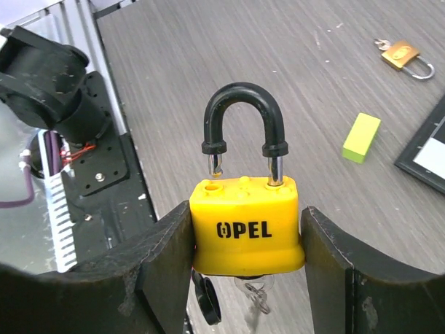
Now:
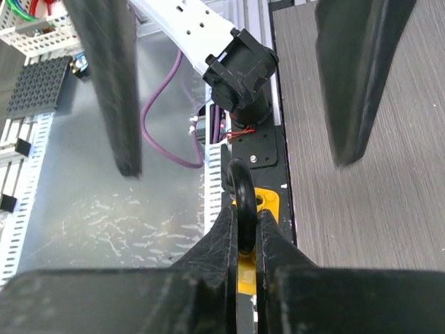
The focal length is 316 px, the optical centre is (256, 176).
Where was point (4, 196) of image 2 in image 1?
out of view
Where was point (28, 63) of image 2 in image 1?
out of view
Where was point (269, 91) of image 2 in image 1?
[106, 101]
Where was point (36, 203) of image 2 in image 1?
out of view
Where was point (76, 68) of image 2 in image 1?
out of view
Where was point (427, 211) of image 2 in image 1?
[292, 175]
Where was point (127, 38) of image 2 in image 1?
moved
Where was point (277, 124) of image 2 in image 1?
[122, 133]
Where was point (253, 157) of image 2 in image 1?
[99, 175]
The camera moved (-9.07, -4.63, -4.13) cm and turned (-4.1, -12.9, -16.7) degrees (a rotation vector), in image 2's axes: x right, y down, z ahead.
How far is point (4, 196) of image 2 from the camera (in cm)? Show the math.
Same point in image 1: out of view, so can't triangulate
Depth ≈ 55.1 cm
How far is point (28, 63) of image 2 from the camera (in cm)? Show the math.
Same point in image 1: out of view, so can't triangulate
Depth ≈ 70.8 cm
